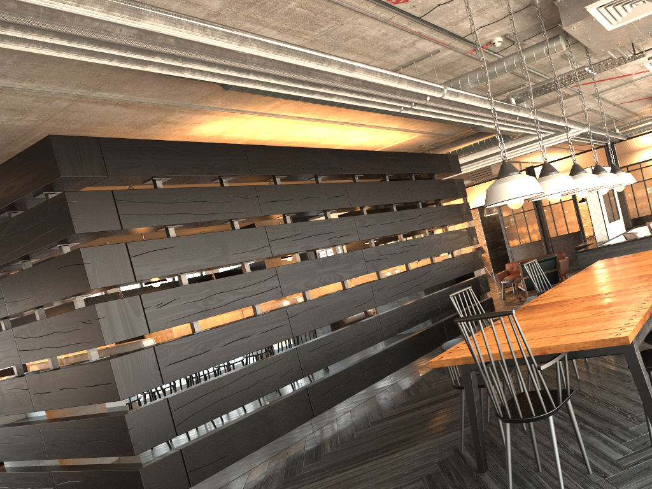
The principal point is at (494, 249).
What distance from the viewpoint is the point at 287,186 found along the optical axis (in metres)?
5.20

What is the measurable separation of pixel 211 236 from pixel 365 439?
211 centimetres

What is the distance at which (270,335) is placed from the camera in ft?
15.4

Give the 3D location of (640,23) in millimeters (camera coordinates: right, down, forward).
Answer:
(1267, -1960, 4593)

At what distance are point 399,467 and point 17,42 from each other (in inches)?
122

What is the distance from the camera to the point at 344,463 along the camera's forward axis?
13.0 feet

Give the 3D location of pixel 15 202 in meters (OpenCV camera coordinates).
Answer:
(-3.47, -0.35, 3.84)

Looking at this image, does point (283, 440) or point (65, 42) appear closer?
point (65, 42)

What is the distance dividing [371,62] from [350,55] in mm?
287

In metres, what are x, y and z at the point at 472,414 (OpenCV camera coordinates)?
(-0.12, 0.99, 3.19)

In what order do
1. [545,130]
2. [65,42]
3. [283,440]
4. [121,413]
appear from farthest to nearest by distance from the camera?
[545,130], [283,440], [121,413], [65,42]

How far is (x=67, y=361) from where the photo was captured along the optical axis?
14.9ft

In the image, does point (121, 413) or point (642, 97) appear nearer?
point (121, 413)

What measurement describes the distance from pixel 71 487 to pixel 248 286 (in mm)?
1913

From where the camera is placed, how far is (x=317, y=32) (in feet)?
12.4

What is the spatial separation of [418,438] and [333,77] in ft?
9.02

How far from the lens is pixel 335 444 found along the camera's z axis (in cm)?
446

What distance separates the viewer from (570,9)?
4196 millimetres

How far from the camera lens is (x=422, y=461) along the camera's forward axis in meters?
3.63

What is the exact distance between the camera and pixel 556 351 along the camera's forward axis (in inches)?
104

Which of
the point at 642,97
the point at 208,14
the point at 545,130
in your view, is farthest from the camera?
the point at 642,97

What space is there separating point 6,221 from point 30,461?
2.02 m

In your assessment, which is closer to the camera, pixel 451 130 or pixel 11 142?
pixel 11 142
